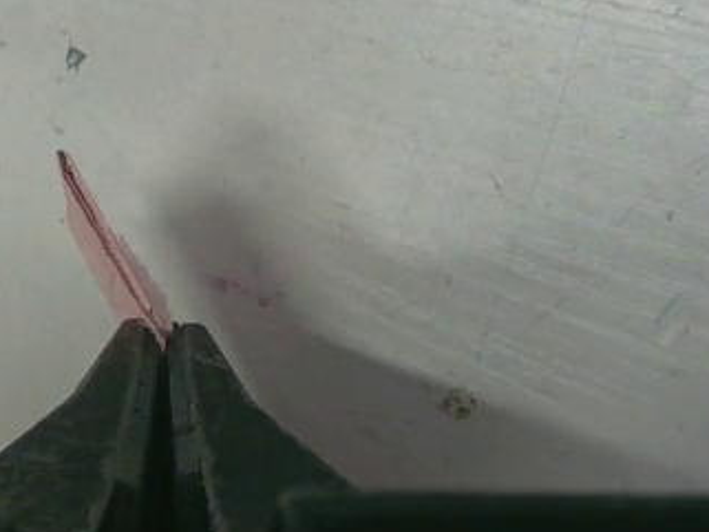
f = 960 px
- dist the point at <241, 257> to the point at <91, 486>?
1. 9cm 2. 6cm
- 1
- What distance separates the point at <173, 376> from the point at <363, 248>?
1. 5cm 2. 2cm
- 1
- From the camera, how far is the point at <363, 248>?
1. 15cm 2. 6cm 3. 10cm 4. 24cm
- 1
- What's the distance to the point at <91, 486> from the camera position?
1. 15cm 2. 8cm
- 2
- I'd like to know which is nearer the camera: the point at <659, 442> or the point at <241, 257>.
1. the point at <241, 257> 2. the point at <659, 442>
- 2
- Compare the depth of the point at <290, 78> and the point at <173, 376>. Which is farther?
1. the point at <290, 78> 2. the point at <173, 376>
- 1
